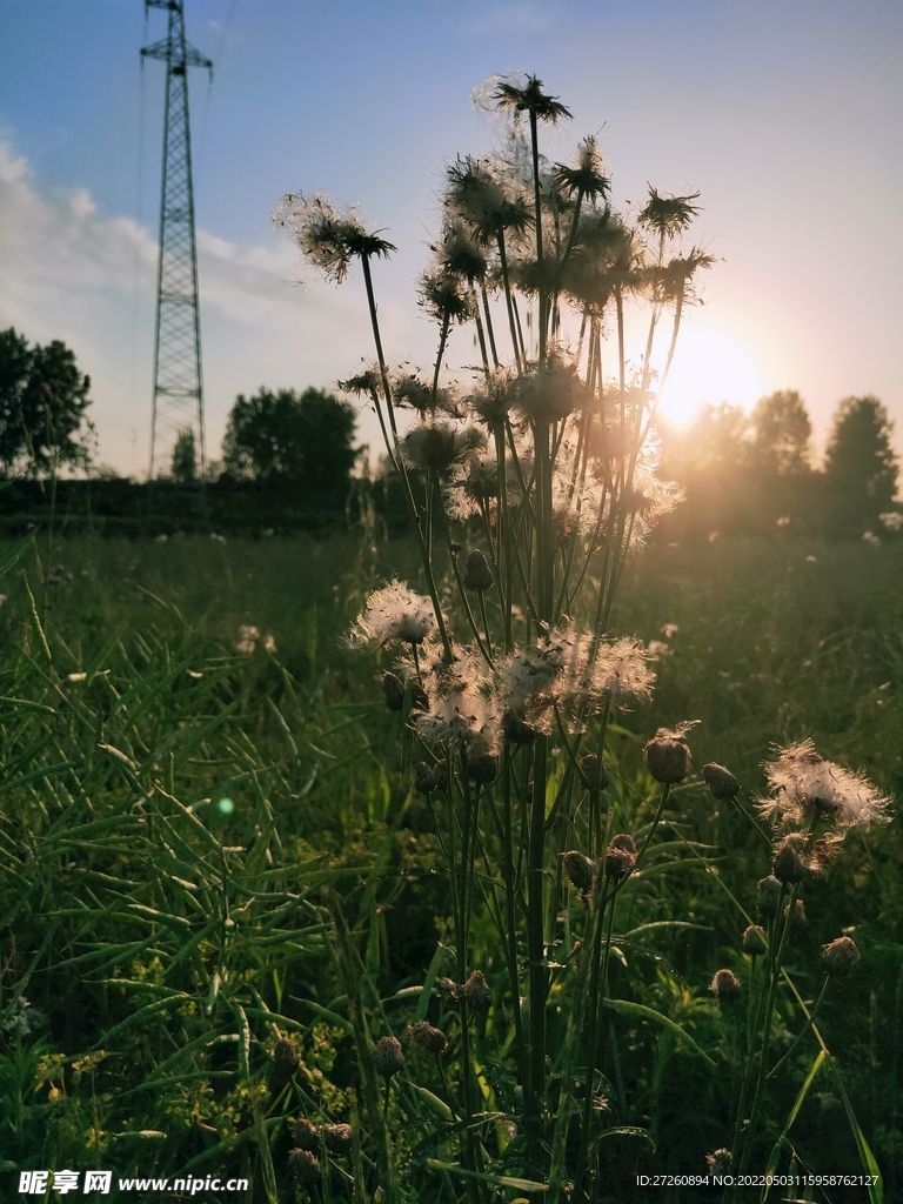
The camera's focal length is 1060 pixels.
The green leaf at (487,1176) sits 322 mm from the camera.
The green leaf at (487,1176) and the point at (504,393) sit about 238 mm from each other.
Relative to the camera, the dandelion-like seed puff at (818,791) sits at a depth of 327 mm.
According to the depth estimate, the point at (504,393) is 326 mm from the camera.
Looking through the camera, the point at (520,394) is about 325 mm away.
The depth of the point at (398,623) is 331 mm.
